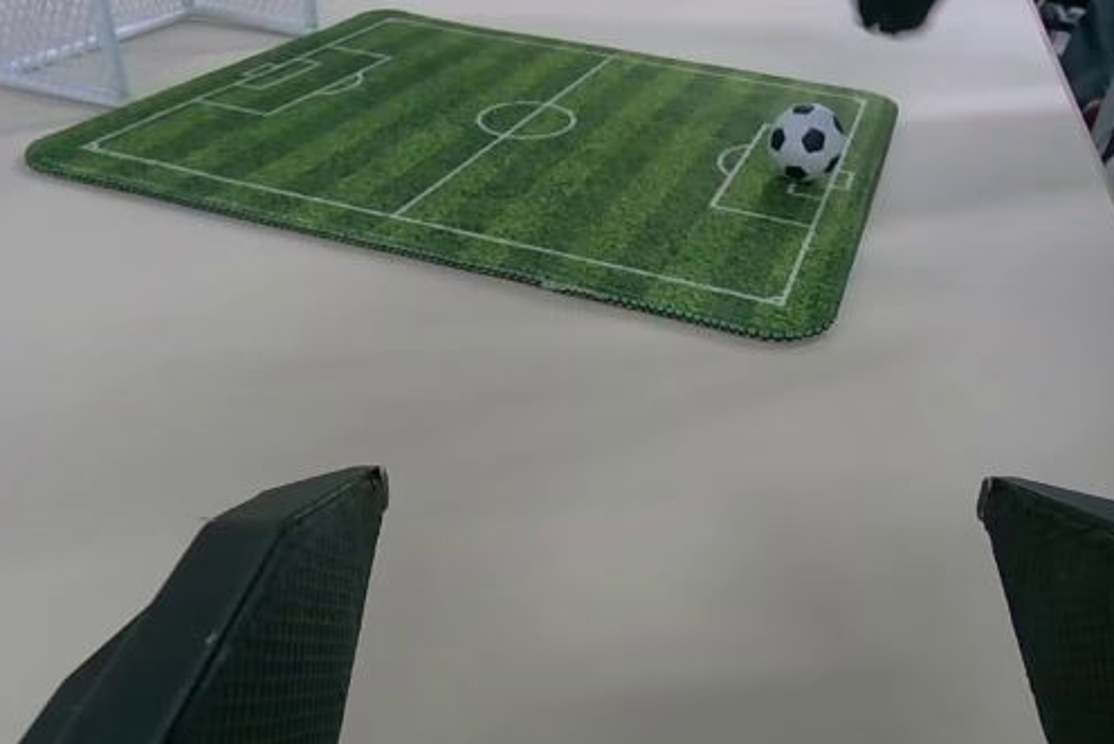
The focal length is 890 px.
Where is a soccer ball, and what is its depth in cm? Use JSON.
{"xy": [805, 142], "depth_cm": 26.3}
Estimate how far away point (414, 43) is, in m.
0.344
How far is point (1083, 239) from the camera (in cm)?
26.3
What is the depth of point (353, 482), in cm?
9.7
